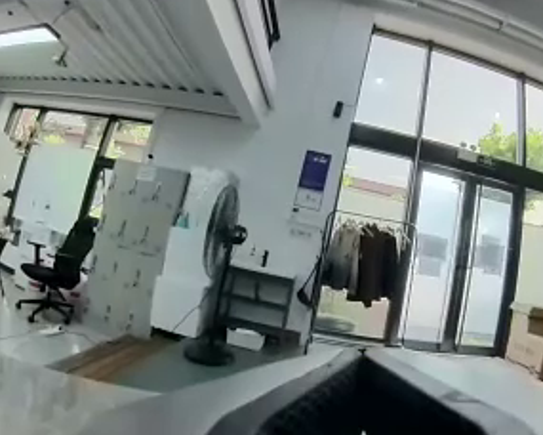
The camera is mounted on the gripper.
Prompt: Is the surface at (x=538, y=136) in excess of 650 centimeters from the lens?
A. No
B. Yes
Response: A

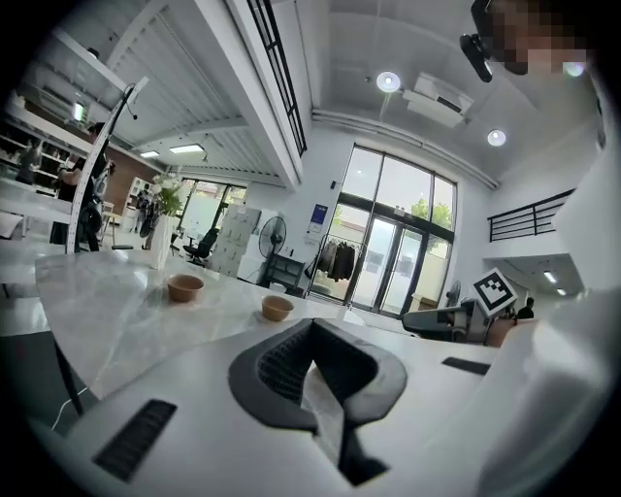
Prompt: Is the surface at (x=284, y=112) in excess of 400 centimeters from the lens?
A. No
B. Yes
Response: A

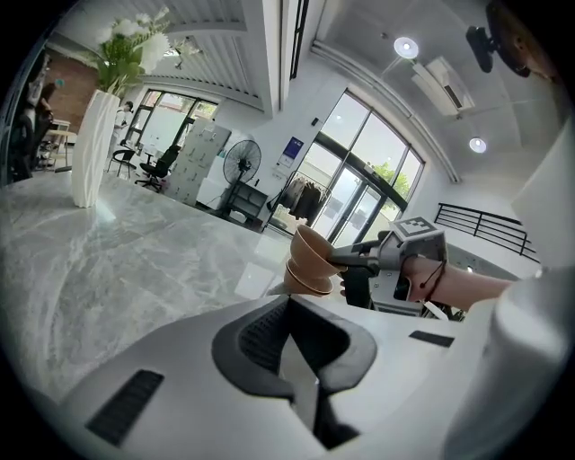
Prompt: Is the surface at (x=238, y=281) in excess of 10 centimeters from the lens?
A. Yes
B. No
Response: A

